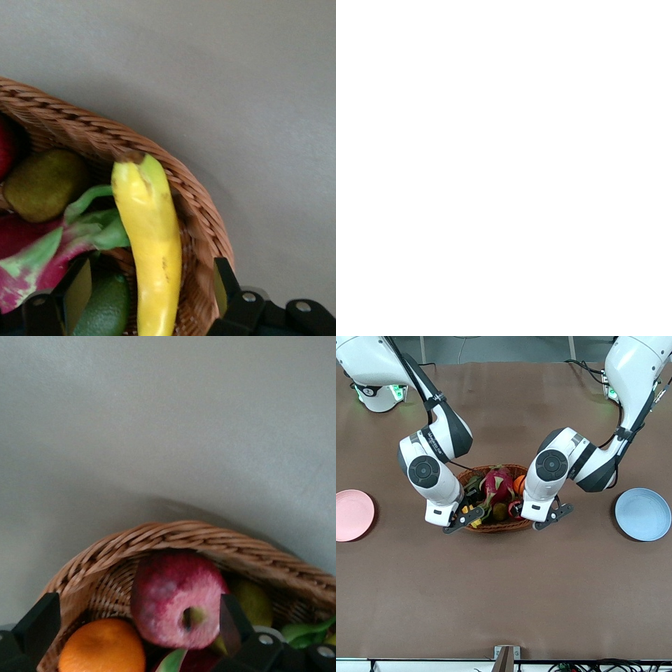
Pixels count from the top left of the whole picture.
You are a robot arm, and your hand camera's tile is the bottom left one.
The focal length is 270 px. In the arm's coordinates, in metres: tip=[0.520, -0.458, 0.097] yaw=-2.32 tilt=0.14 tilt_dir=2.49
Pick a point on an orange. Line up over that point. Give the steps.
Orange: pixel (102, 647)
Spot straight below the gripper: (141, 587)
Gap right in the image ≈ -0.035 m
Gap up in the image ≈ -0.062 m
Image right, in the arm's axes = (cos(yaw), sin(yaw)) = (cos(-2.32), sin(-2.32)) = (-0.681, -0.732)
Image up, in the arm's axes = (-sin(yaw), cos(yaw)) = (0.732, -0.681)
Move = gap right × image right + gap up × image up = -0.035 × (-0.681, -0.732) + (-0.062) × (0.732, -0.681) = (-0.022, 0.068) m
Goal = tip + move = (0.520, -0.458) + (-0.022, 0.068) = (0.498, -0.390) m
Length of the move = √((-0.022)² + 0.068²) = 0.071 m
Lined up already (within 0.02 m)? 0.071 ≥ 0.02, so no
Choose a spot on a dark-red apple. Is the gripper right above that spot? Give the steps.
Dark-red apple: pixel (179, 598)
Spot straight below the gripper: (141, 587)
Gap right in the image ≈ 0.025 m
Gap up in the image ≈ -0.002 m
Image right, in the arm's axes = (cos(yaw), sin(yaw)) = (cos(-2.32), sin(-2.32)) = (-0.681, -0.732)
Image up, in the arm's axes = (-sin(yaw), cos(yaw)) = (0.732, -0.681)
Move = gap right × image right + gap up × image up = 0.025 × (-0.681, -0.732) + (-0.002) × (0.732, -0.681) = (-0.018, -0.017) m
Goal = tip + move = (0.520, -0.458) + (-0.018, -0.017) = (0.502, -0.475) m
Length of the move = √((-0.018)² + (-0.017)²) = 0.025 m
Lined up (within 0.02 m)? 0.025 ≥ 0.02, so no
